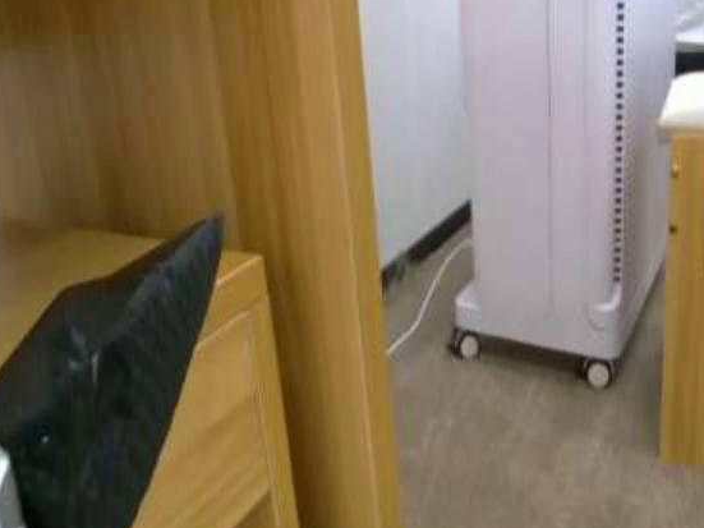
Q1. What's the distance from my viewpoint to the point at (240, 74) in mm?
A1. It's roughly 371 millimetres from the lens.

Q2. What's the distance from my viewpoint to the point at (690, 186) in mm?
A2. It's roughly 835 millimetres from the lens.

Q3. What's the distance from my viewpoint to the point at (511, 214) in mm?
A3. It's roughly 1156 millimetres from the lens.

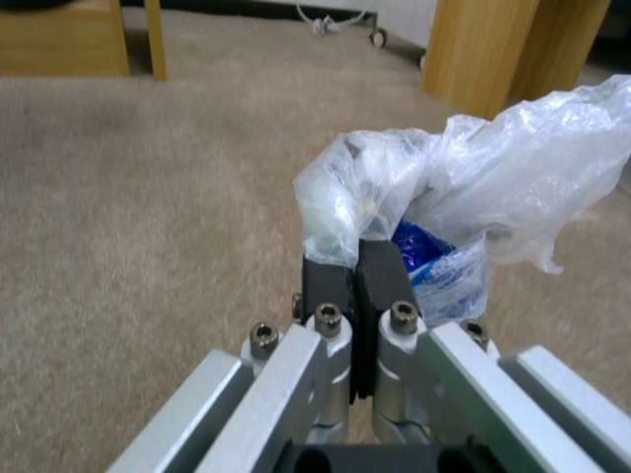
Q4. What's the distance from my viewpoint to the point at (599, 234) in mm?
A4. It's roughly 468 millimetres from the lens.

Q5. What's the distance from my viewpoint to the point at (386, 202) in mm?
A5. It's roughly 119 millimetres from the lens.

Q6. What's the distance from my viewpoint to the point at (4, 261) in mm?
A6. It's roughly 303 millimetres from the lens.

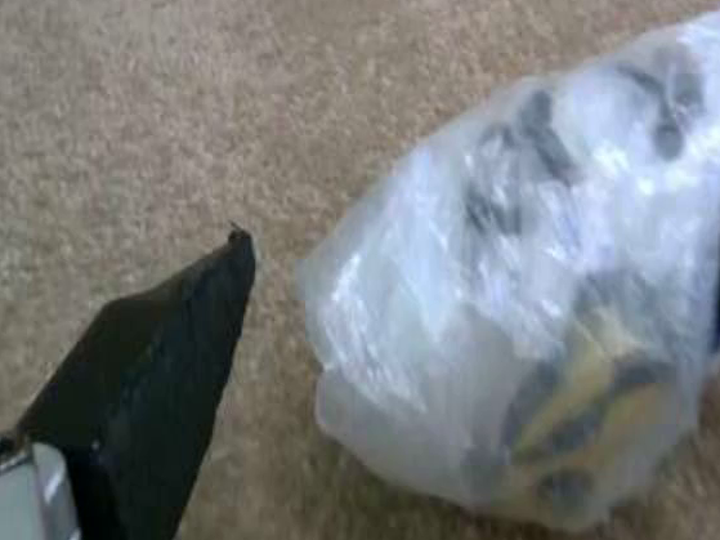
Q7. What's the distance from my viewpoint to the point at (61, 236) in mm?
A7. It's roughly 207 millimetres from the lens.

Q8. What's the distance from my viewpoint to the point at (206, 80) in mm?
A8. It's roughly 259 millimetres from the lens.

Q9. What's the distance from my viewpoint to the point at (612, 437) in mm?
A9. It's roughly 106 millimetres from the lens.

